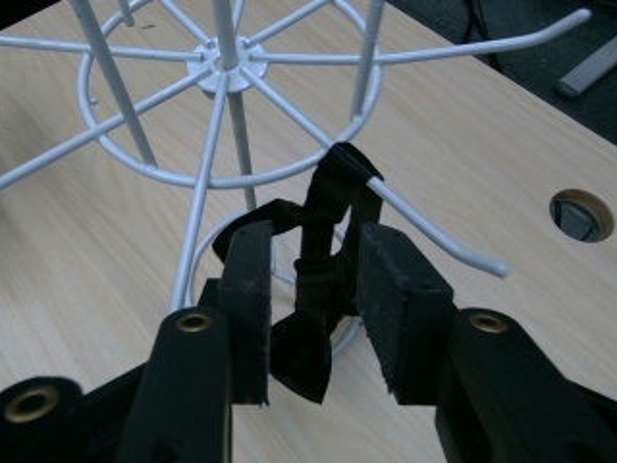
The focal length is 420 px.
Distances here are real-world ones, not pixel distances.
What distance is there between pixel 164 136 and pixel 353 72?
19.4cm

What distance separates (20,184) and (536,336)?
1.430 ft

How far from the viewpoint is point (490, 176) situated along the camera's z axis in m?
0.367

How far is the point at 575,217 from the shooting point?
379 millimetres

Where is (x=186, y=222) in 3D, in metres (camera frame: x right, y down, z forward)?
(-0.101, -0.007, 0.339)

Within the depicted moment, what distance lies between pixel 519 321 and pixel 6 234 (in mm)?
408

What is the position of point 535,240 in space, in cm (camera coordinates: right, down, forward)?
(17.7, 0.7, 34.2)

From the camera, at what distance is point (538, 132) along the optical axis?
38.9 cm

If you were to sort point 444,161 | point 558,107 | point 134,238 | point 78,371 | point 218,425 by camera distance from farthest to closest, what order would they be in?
point 558,107
point 444,161
point 134,238
point 78,371
point 218,425

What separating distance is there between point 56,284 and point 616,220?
0.446 m

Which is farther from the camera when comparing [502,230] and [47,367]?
[502,230]

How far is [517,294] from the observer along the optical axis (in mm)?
322

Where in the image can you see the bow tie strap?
[317, 261]

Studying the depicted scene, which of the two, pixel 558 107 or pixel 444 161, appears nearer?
pixel 444 161

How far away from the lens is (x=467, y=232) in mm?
343

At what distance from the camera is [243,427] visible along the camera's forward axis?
0.898 ft

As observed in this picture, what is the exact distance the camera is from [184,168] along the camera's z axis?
362mm

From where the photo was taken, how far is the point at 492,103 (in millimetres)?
403
